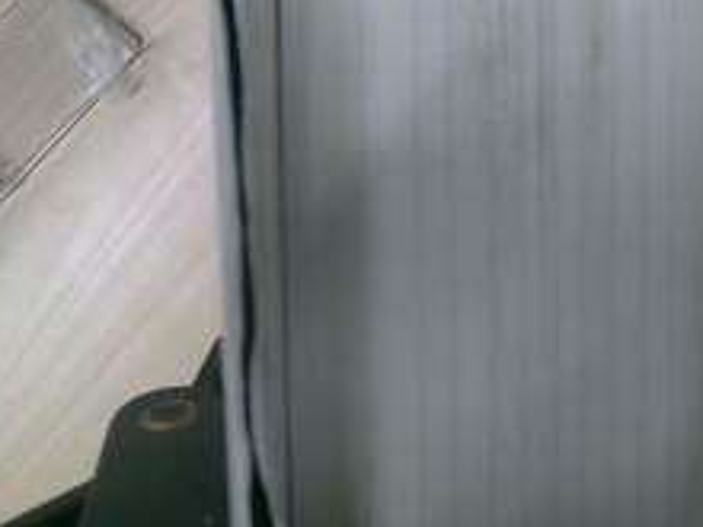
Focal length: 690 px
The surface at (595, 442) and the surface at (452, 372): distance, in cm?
1.4 cm

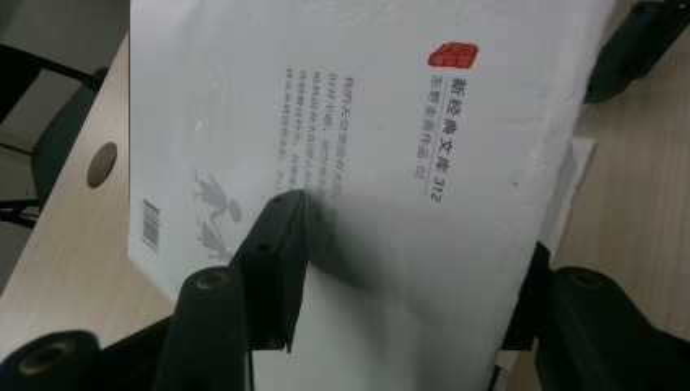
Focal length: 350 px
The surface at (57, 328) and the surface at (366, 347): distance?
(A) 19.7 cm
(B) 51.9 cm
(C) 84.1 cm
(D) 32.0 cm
(D)

